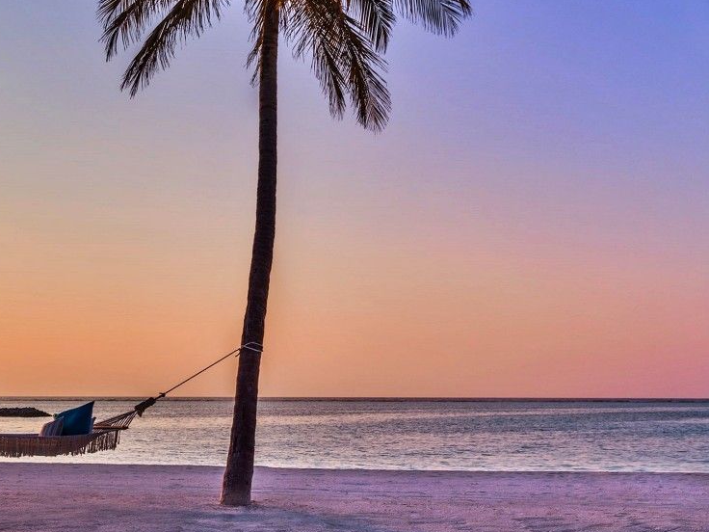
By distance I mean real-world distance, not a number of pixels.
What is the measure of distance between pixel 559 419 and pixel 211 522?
6399cm

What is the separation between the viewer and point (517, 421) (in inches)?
2476

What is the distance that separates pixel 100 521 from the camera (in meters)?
6.88

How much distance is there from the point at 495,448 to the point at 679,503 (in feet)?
71.0

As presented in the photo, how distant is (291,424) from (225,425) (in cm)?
484

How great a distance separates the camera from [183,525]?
697 cm

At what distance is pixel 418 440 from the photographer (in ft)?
120

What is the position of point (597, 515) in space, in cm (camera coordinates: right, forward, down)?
(195, 868, 212)

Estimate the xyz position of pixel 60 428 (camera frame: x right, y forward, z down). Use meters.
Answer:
(-3.11, 9.34, 1.73)

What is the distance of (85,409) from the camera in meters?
9.52

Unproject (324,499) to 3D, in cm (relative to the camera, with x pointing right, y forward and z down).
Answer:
(-36, 926, 228)

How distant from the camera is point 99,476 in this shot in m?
11.2

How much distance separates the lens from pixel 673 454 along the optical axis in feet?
99.2

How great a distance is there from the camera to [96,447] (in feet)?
30.8

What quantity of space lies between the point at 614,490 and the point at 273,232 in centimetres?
485

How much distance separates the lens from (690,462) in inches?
1048

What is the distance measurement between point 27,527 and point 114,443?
296cm
